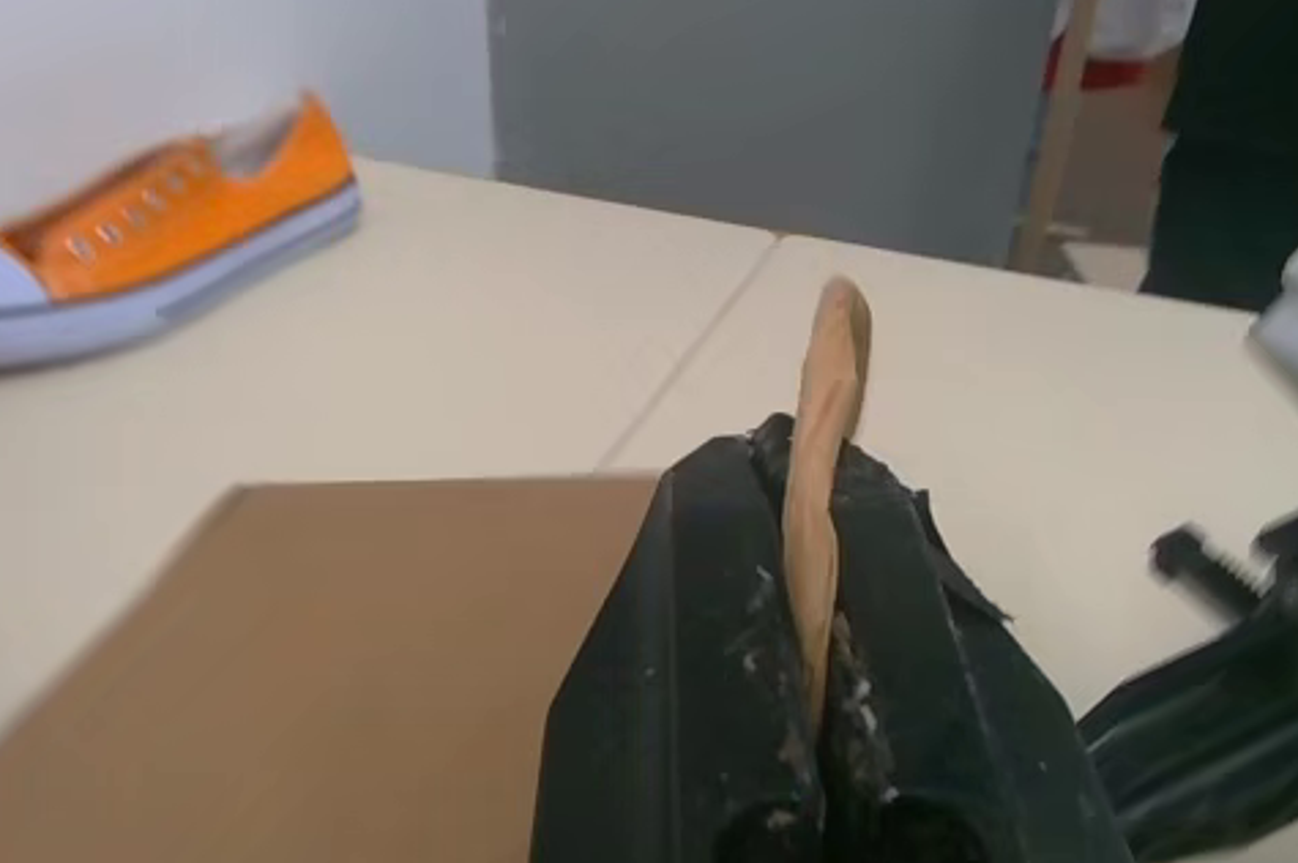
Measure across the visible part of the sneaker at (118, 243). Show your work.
Physical span: about 8.0 cm
Opposite edges: (90, 186), (160, 328)
Apparent span = sqrt((160 - 90)^2 + (328 - 186)^2) = 158 px
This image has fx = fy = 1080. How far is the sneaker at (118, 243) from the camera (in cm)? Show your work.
Distance from the camera = focal length * physical span / apparent span = 1080 * 8.0 / 158 = 54.7 cm
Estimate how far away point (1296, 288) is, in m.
0.17
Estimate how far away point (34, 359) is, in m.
0.51
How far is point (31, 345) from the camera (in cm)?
50.1
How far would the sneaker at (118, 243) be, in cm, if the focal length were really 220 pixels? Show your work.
Distance from the camera = focal length * physical span / apparent span = 220 * 8.0 / 158 = 11.1 cm
